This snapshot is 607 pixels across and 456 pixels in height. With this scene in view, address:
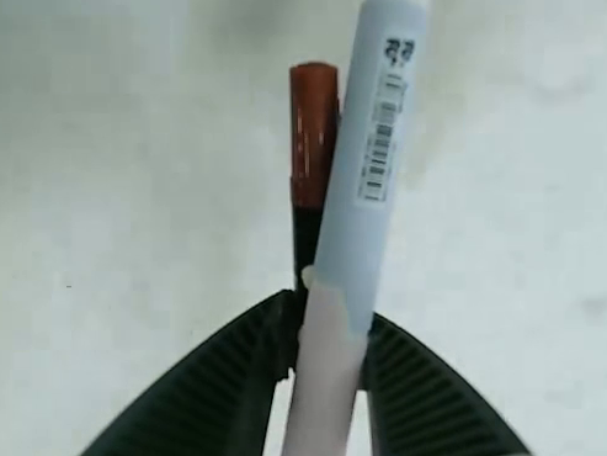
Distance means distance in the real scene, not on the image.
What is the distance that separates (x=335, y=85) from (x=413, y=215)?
65mm

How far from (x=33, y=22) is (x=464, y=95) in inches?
4.58

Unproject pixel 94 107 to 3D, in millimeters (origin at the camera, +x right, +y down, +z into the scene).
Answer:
(-59, -34, 162)

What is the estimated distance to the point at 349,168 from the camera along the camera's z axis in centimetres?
10.5

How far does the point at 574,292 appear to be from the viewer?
17.0cm

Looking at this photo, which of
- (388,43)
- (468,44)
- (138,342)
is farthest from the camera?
(138,342)

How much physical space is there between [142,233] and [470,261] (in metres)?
0.10

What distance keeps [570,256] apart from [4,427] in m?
0.21

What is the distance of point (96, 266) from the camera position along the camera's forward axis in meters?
0.19

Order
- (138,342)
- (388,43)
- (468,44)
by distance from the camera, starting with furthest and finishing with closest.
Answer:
(138,342) > (468,44) > (388,43)

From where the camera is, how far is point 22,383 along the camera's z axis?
212 millimetres

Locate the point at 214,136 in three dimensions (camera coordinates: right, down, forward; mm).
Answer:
(-25, -26, 161)

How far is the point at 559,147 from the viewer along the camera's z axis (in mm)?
151

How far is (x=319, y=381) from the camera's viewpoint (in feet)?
0.37

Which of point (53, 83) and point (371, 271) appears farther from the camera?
point (53, 83)

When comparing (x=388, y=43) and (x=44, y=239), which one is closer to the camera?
(x=388, y=43)

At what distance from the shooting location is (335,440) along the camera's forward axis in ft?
0.38

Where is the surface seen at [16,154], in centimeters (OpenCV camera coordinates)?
(-8.4, -2.2, 17.0)

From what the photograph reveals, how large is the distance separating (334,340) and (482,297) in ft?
0.27

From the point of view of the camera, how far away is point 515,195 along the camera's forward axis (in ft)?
0.52

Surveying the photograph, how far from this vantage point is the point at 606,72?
0.464ft

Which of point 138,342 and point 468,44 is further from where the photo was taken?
point 138,342
